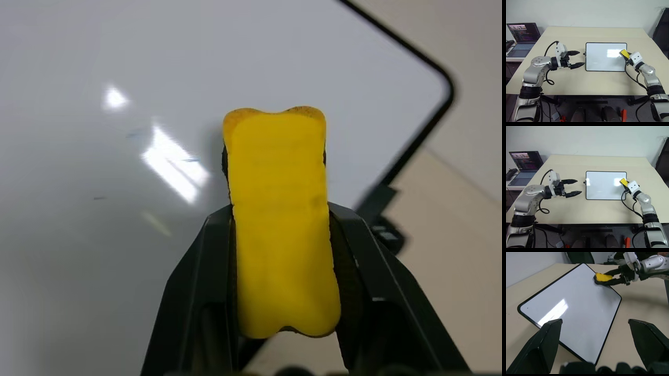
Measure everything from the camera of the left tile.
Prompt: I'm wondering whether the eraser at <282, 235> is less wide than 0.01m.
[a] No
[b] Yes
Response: [a] No

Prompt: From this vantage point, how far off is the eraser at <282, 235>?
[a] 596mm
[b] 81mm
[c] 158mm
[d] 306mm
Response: [b] 81mm

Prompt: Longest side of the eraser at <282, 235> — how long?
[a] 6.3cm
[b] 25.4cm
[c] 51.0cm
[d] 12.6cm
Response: [a] 6.3cm

